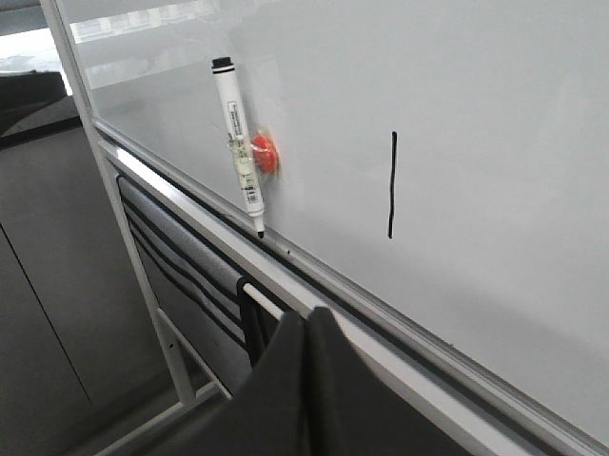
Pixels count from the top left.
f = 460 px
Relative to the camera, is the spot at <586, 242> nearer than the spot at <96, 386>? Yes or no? yes
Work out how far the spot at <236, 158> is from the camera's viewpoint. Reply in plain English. Estimated at 35.6 cm.
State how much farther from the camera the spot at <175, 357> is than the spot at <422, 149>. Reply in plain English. Close to 89.2 cm.
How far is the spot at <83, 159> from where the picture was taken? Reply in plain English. Roughly 88.8 cm from the viewpoint.
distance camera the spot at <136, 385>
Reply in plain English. Roughly 117.9 cm from the viewpoint.
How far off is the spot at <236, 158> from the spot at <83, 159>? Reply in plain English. That's roughly 65.3 cm.
